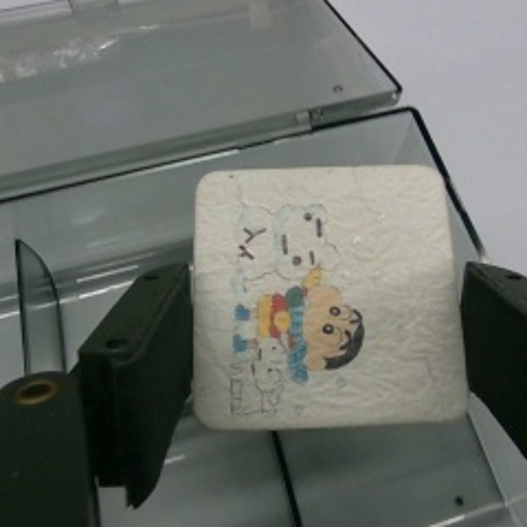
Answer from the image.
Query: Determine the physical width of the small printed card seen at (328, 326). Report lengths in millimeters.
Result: 51 mm.
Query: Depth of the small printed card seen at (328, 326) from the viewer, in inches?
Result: 4 in.
